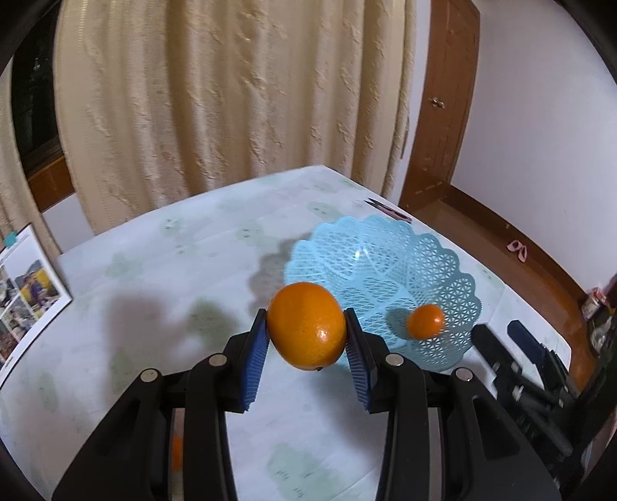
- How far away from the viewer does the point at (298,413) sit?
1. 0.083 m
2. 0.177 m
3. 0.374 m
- 2
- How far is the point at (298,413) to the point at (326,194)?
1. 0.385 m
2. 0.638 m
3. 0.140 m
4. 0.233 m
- 1
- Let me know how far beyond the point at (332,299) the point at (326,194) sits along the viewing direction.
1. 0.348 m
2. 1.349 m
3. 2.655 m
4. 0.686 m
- 1
